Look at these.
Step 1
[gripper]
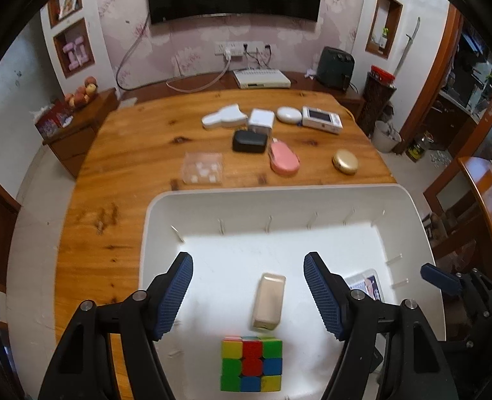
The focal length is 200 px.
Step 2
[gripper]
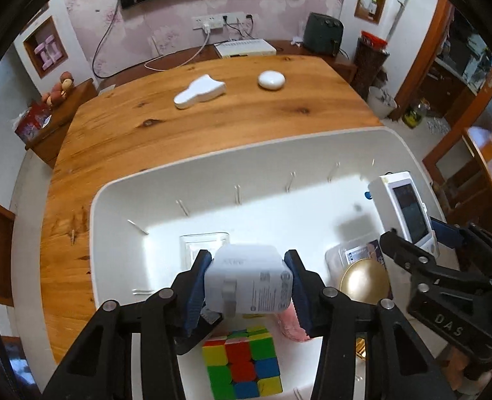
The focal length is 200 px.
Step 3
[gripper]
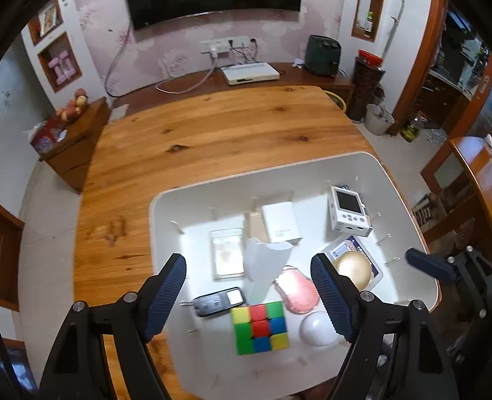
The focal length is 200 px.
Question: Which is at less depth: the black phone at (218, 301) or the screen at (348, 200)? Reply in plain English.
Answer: The closer one is the black phone.

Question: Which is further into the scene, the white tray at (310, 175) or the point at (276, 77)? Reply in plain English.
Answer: The point at (276, 77) is the farther one.

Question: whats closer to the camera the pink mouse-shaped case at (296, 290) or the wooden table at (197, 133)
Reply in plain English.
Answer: Going with the pink mouse-shaped case.

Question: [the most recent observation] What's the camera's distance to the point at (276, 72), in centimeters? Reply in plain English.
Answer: 102.6 centimetres from the camera.

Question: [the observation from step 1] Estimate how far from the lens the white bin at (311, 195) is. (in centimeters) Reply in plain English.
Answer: 19.8 centimetres from the camera.

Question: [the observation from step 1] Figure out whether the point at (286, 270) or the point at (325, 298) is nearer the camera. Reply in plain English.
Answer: The closer one is the point at (325, 298).

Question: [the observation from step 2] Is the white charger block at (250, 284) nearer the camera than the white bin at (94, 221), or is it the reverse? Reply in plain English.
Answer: The white charger block is in front.

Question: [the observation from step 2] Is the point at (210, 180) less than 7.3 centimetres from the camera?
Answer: no

